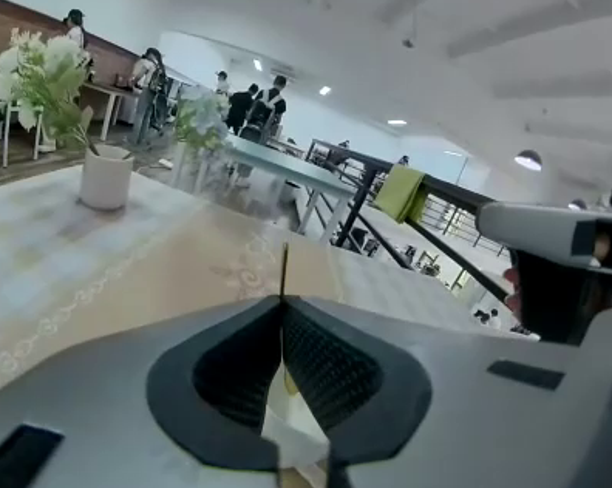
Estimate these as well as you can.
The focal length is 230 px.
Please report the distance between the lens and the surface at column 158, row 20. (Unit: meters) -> 2.396
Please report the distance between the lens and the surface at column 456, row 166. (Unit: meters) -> 4.918
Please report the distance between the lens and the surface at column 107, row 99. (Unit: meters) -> 2.465
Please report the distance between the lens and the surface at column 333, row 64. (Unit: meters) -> 3.334
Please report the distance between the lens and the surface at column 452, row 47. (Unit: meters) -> 2.899
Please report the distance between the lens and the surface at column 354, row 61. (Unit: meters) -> 3.311
